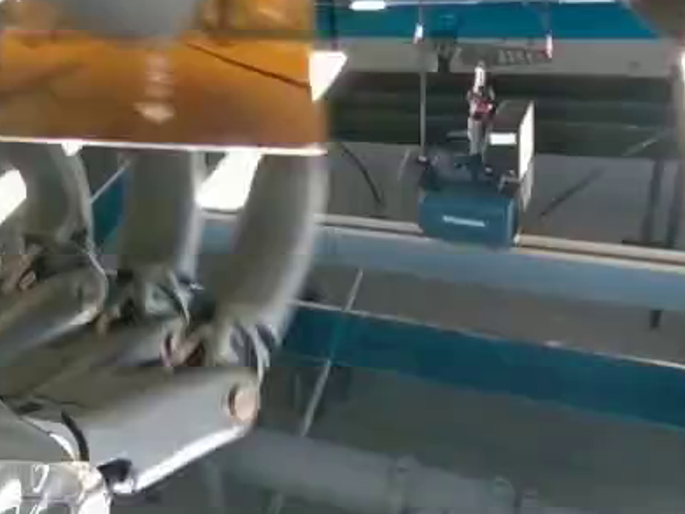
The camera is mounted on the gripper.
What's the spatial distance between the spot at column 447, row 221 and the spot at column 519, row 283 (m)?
0.32 meters
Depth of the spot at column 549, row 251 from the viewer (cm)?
232 centimeters
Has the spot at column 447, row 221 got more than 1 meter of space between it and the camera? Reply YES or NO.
YES
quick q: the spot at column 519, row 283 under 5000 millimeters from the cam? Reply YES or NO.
YES
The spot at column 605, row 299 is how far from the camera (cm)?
232 centimeters
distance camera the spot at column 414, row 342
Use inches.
88 inches
